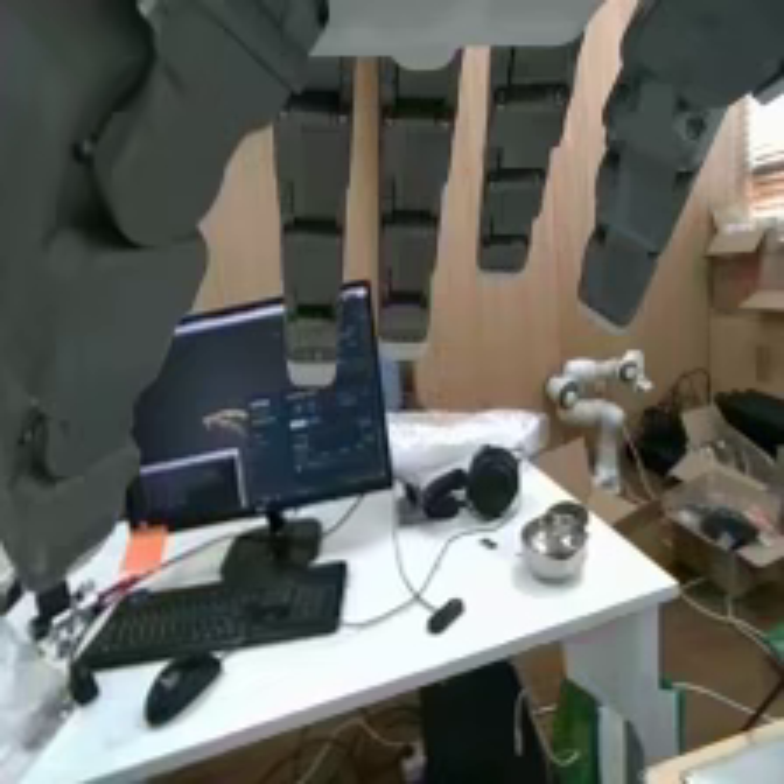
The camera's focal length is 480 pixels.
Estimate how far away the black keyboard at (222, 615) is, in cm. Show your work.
Physical size ≈ 43.0 cm
Edges: (99, 634), (341, 597)
Size in pixels = √((341 - 99)² + (634 - 597)²) = 245 px
Distance from the camera = focal length × physical size / size in pixels = 480 × 43.0 / 245 = 84.2 cm
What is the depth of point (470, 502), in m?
1.010
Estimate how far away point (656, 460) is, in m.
2.811
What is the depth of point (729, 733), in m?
1.417
